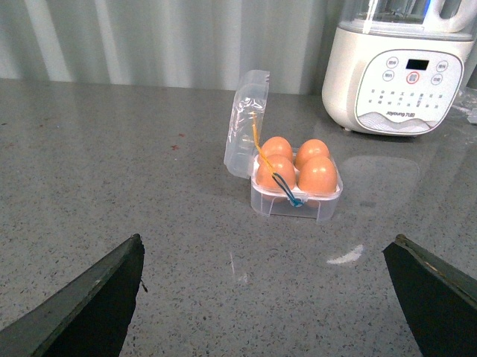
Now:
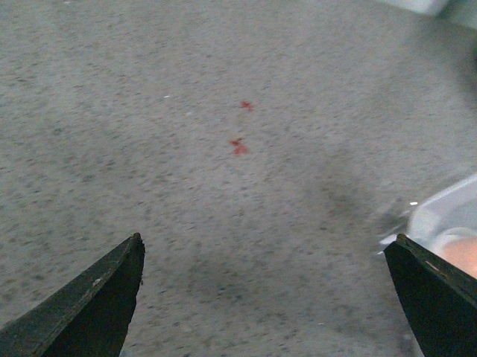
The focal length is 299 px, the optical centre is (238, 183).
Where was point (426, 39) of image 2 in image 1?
[298, 102]
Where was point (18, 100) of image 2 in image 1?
[70, 142]
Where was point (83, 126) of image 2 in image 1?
[100, 147]
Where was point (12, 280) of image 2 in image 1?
[70, 187]
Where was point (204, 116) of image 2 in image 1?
[158, 140]
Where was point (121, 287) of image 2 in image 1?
on the gripper
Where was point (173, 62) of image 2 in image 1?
[145, 125]
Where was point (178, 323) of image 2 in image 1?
[139, 194]
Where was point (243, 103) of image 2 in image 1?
[179, 134]
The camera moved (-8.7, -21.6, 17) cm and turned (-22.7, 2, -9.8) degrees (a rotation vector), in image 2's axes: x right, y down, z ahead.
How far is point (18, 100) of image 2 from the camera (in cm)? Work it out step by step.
Match in image 1: (70, 142)
Lens distortion: small
With the camera's turn undone = (70, 142) rotated by (22.7, -2, 9.8) degrees = (47, -33)
Disparity in y = -33 − 100 = -133 px
Pixels from centre = -33 − 183 = -216 px
Depth = (focal length × move down − pixels from centre × move ahead) ÷ disparity = (299 × (-21.6) − (-216) × 17) ÷ (-133) = (-6458.4 − (-3672)) ÷ (-133) = -2786.4 ÷ (-133) = 21.0 cm
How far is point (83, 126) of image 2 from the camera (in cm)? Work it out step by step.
Match in image 1: (100, 147)
Lens distortion: small
With the camera's turn undone = (100, 147) rotated by (22.7, -2, 9.8) degrees = (84, -18)
Disparity in y = -18 − 126 = -144 px
Pixels from centre = -18 − 183 = -201 px
Depth = (focal length × move down − pixels from centre × move ahead) ÷ disparity = (299 × (-21.6) − (-201) × 17) ÷ (-144) = (-6458.4 − (-3417)) ÷ (-144) = -3041.4 ÷ (-144) = 21.1 cm
